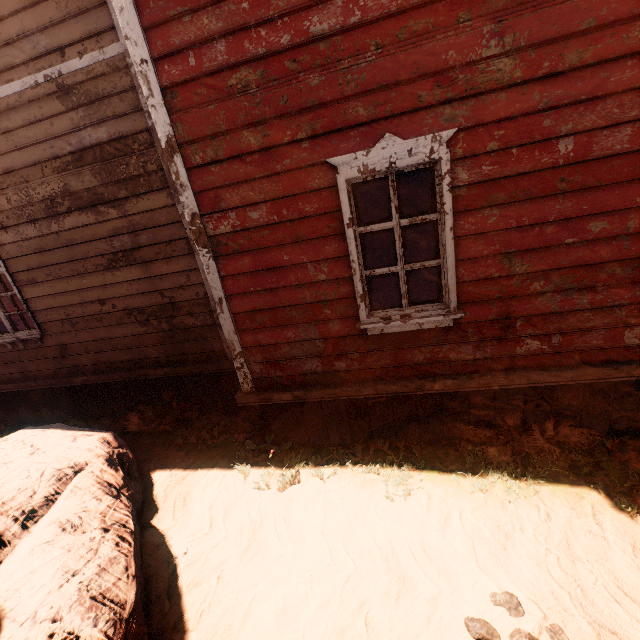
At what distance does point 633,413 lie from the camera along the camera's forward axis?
11.1ft

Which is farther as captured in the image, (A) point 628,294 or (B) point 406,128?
(A) point 628,294

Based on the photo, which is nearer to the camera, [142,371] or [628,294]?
[628,294]

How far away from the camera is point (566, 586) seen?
2.42 m

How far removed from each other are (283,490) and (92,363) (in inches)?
159

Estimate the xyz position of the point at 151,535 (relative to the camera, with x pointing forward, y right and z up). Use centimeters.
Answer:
(351, -185, -236)

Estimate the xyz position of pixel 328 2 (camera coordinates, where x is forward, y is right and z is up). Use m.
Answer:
(2.43, 0.06, 2.41)

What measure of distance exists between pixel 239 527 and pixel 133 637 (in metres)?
1.23

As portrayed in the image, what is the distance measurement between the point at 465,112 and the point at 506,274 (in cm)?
141

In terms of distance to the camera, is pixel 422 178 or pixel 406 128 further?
pixel 422 178

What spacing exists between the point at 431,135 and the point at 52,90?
4493 millimetres

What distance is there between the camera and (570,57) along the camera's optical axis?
7.60 ft

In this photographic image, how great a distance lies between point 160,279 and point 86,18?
296 cm

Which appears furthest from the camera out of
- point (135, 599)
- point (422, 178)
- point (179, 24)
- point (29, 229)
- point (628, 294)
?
point (422, 178)

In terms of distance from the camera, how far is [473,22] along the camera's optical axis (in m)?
2.34

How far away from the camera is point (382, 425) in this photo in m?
3.99

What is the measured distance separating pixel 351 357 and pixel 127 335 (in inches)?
148

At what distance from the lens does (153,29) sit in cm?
268

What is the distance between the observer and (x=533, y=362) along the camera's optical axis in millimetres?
3246

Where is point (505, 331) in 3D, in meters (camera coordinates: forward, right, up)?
(3.17, 1.84, -0.11)

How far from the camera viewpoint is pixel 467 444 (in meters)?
3.83

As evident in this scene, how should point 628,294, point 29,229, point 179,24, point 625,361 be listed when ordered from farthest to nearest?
point 29,229
point 625,361
point 628,294
point 179,24

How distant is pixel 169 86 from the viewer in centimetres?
281
